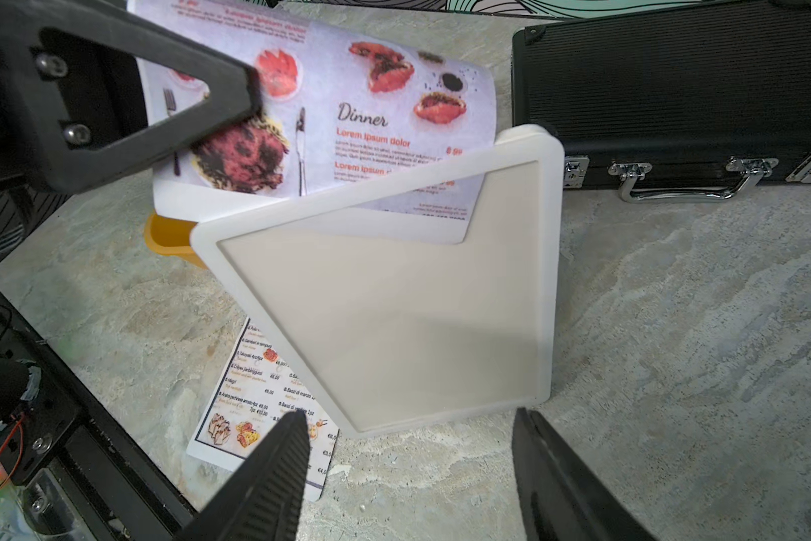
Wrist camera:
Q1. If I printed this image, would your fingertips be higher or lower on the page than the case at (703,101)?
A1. lower

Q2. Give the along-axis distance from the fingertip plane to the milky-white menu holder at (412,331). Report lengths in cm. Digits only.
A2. 9.3

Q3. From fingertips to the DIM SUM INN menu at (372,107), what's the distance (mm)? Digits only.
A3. 105

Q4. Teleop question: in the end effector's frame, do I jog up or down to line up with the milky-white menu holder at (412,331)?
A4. down

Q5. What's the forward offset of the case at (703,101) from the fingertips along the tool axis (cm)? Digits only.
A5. 27.5

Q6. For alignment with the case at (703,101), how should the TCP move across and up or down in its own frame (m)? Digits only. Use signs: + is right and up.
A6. 0.279, 0.054

